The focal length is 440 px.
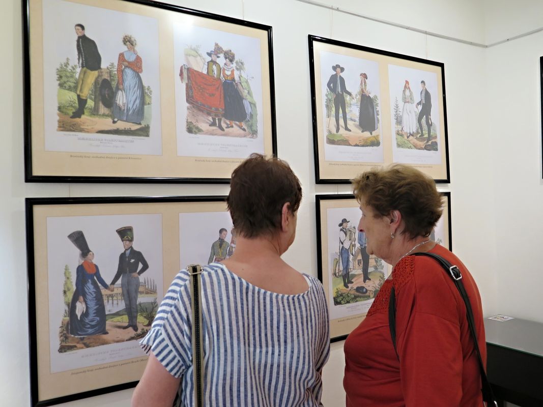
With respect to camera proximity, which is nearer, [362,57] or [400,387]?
[400,387]

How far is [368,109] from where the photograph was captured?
7.52ft

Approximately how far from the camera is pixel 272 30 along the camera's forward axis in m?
2.00

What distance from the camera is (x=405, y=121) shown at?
2.44 metres

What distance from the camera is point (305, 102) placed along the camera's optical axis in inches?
82.8

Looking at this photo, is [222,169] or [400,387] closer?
[400,387]

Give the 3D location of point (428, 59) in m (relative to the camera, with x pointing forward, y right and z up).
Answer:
(2.57, 0.92, 0.84)

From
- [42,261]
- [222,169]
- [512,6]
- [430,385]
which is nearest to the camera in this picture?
[430,385]

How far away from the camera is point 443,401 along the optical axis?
1062mm

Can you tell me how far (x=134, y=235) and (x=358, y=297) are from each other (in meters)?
1.17

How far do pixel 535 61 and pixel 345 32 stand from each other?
4.11 ft

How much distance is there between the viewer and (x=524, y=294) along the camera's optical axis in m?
2.69

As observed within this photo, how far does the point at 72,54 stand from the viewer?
5.04 feet

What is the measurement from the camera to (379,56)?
2.36 m

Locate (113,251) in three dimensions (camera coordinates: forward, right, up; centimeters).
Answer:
(159, -57, -17)

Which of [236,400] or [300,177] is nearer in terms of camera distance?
[236,400]

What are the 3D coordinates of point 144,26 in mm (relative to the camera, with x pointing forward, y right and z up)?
(1688, -488, 683)

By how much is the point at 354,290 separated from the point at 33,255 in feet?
4.76

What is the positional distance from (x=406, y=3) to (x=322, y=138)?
104 centimetres

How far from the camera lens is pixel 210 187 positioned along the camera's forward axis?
183cm

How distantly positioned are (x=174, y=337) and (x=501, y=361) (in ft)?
6.60

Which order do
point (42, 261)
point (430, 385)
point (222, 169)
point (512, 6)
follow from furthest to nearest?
point (512, 6) → point (222, 169) → point (42, 261) → point (430, 385)

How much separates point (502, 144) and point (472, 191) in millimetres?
369
